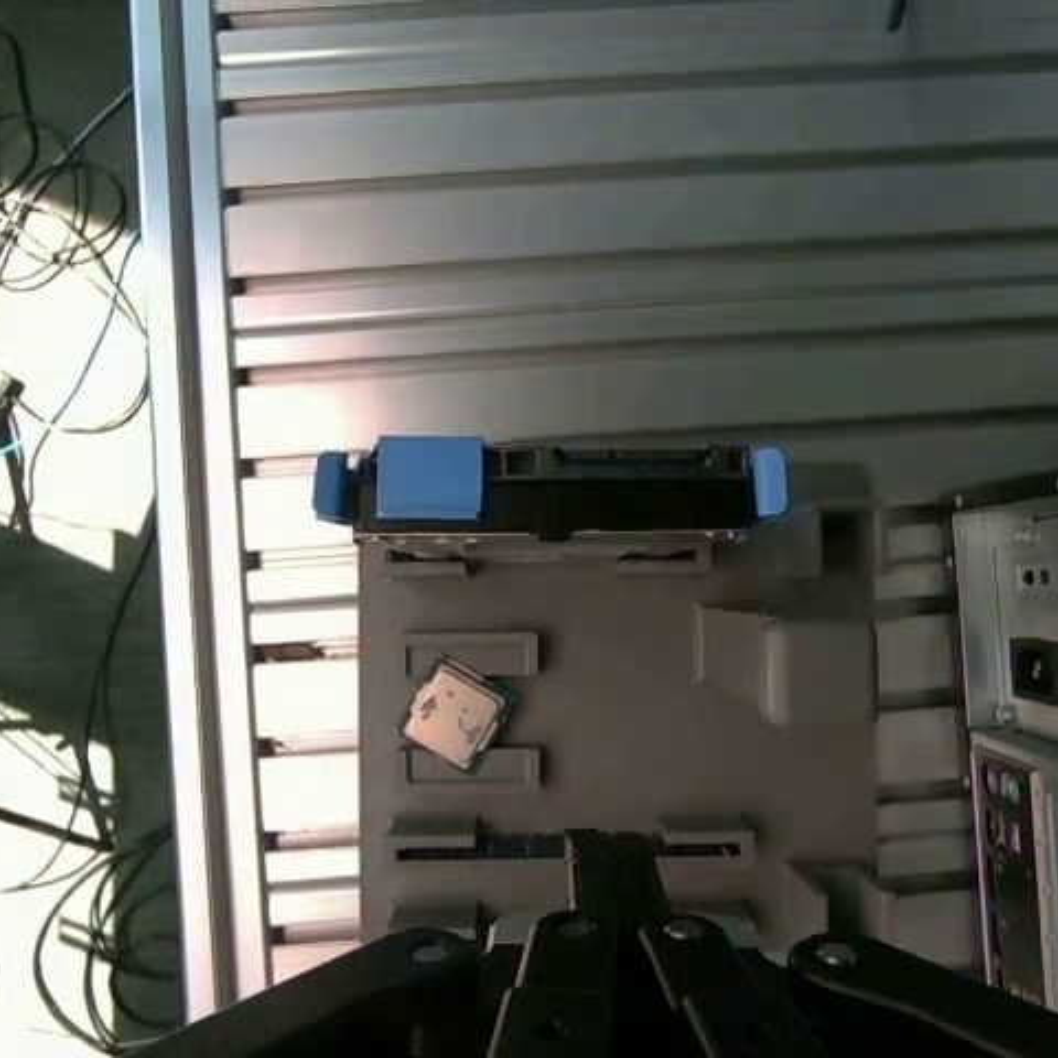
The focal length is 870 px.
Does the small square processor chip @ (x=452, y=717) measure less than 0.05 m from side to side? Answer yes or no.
yes
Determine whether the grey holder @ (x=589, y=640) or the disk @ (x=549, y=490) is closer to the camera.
disk
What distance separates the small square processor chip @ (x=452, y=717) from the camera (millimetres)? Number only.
352
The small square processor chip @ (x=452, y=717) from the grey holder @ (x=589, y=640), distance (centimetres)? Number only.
6.5
